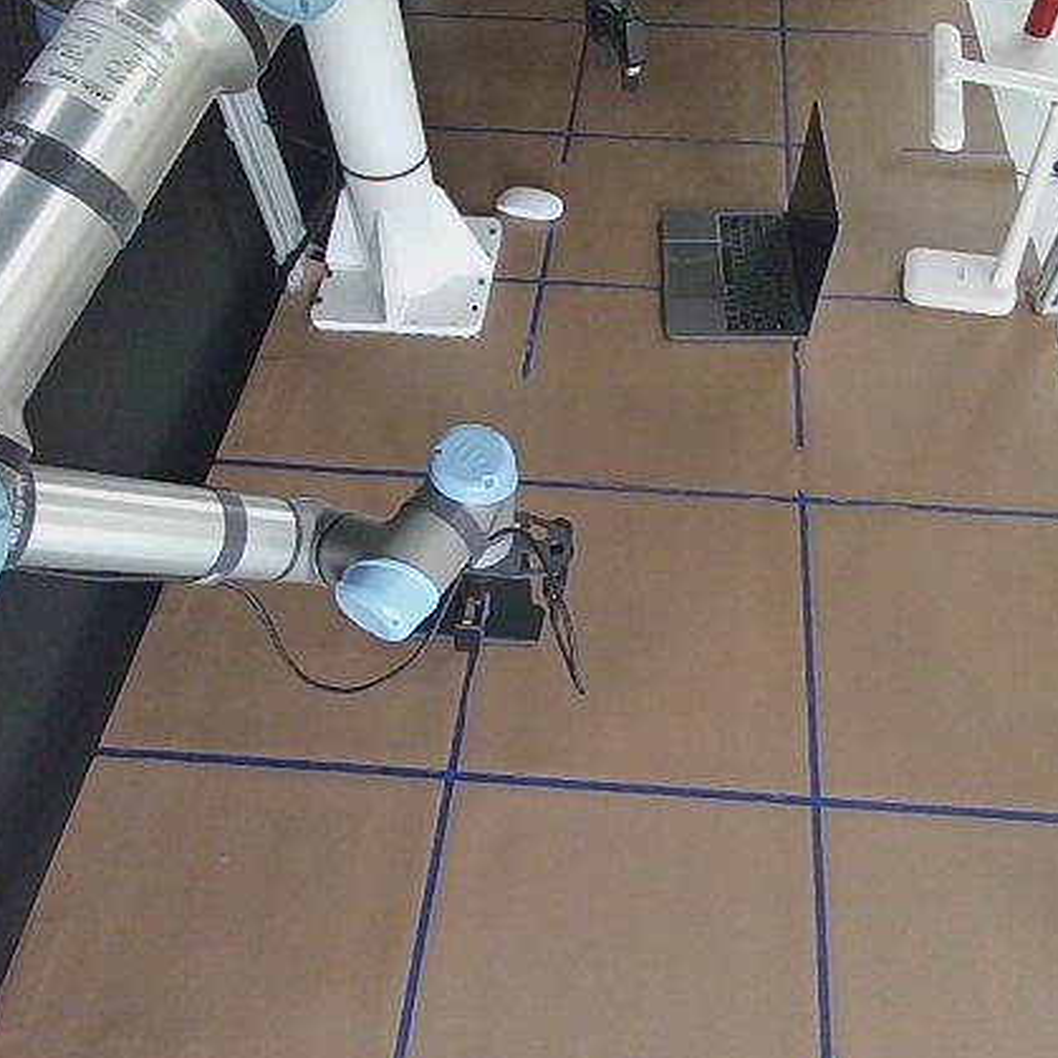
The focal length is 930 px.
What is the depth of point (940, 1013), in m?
0.89
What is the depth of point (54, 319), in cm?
52.0
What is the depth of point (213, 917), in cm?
94.1
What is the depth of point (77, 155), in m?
0.51
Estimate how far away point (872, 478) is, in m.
1.26
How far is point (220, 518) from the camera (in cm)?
76.1
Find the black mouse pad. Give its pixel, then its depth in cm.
(486, 609), 99.3 cm
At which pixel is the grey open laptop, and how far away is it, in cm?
(743, 276), 147.4 cm
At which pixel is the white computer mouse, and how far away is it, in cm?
(531, 203), 156.1 cm
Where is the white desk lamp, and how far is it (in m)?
(945, 279), 1.454 m
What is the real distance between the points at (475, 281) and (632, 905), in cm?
94.9
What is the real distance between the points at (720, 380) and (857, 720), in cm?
53.9
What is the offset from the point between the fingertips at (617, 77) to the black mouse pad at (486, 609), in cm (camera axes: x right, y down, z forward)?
-13.6, 74.5, -37.8
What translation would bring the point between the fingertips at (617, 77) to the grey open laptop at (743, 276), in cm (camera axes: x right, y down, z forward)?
19.8, 26.7, 10.3
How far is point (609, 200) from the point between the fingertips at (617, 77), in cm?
25.3
